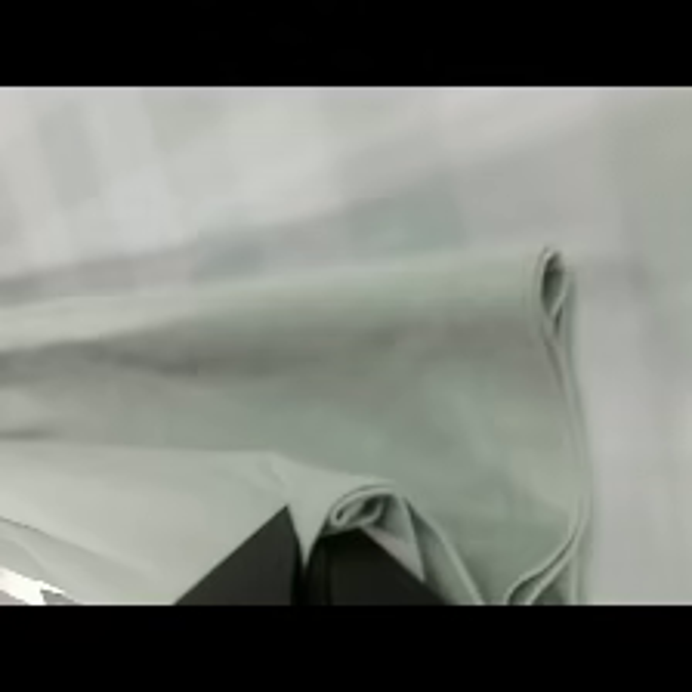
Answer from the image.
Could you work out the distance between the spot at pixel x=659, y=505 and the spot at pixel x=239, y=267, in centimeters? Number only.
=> 15.6
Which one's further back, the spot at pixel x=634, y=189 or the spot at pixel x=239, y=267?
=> spot at pixel x=239, y=267
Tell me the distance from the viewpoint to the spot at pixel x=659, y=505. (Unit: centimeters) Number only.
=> 18.3
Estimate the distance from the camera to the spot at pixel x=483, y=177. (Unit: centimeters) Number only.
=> 18.7
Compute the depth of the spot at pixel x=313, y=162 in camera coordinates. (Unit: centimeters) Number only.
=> 22.2
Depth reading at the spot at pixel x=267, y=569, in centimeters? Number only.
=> 14.6
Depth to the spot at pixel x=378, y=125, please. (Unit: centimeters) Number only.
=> 20.2
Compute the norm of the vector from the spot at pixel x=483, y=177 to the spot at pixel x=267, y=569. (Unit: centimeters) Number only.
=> 11.5
